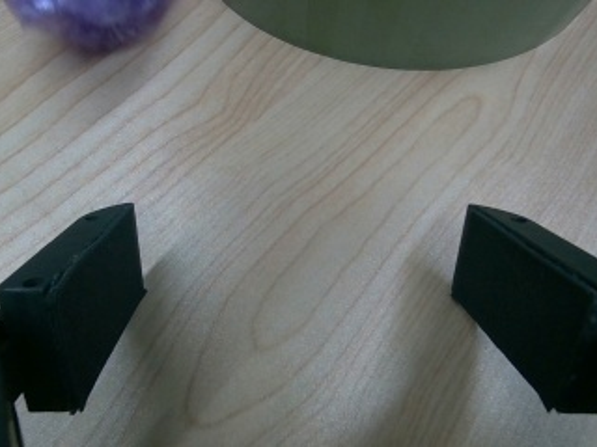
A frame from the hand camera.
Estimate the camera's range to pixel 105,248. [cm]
7.1 centimeters
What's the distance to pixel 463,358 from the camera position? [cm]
9.8 centimeters
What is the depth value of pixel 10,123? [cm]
11.8 centimeters
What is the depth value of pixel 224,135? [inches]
4.8 inches
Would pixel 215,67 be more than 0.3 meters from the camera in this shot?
no
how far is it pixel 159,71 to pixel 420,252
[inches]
3.9 inches
